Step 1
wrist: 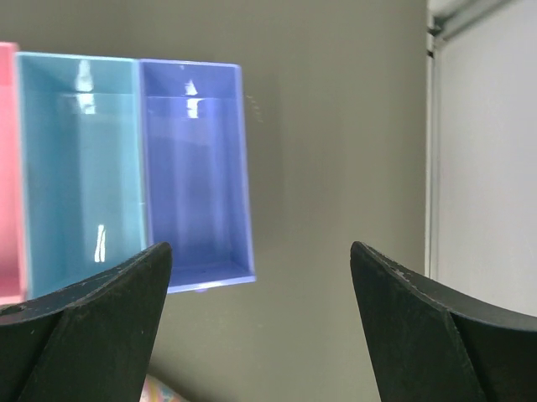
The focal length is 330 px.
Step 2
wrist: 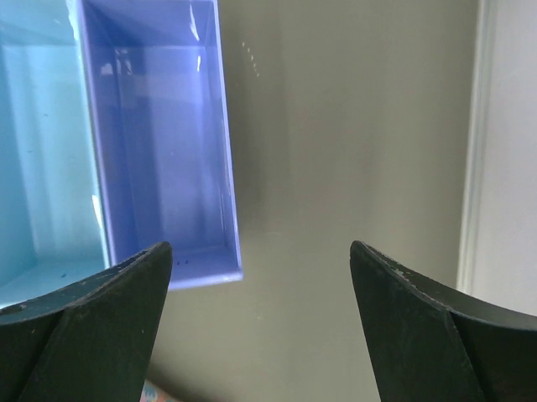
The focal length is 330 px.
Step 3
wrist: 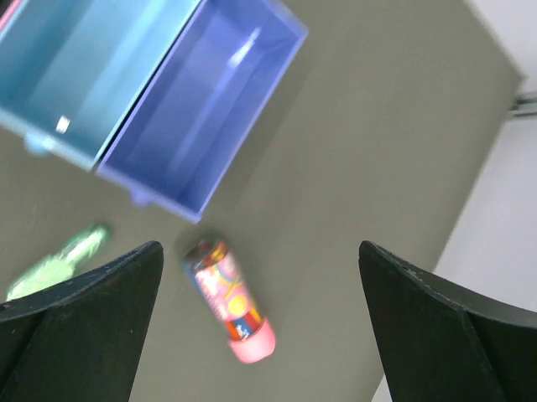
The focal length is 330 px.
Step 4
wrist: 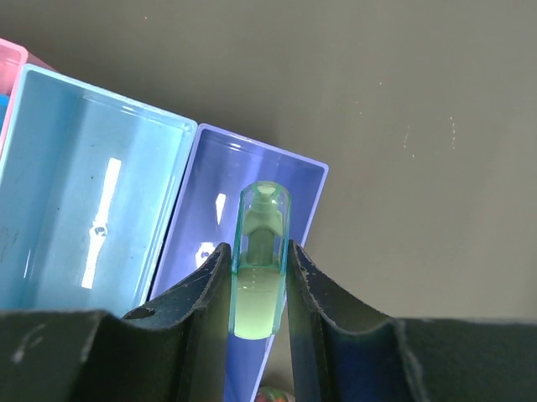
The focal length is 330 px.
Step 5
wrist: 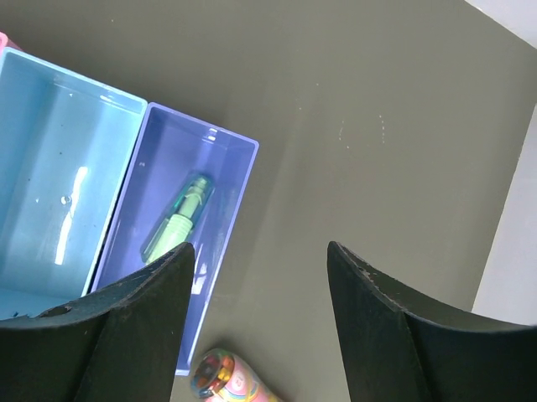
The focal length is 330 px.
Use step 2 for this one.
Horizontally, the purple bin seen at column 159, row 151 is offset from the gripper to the left.
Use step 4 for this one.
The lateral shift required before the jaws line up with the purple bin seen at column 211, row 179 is 36 mm to the left.
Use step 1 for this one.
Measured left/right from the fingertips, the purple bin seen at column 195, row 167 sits 65 mm to the left.
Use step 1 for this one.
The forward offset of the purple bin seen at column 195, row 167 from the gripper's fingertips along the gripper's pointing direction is 146 mm.
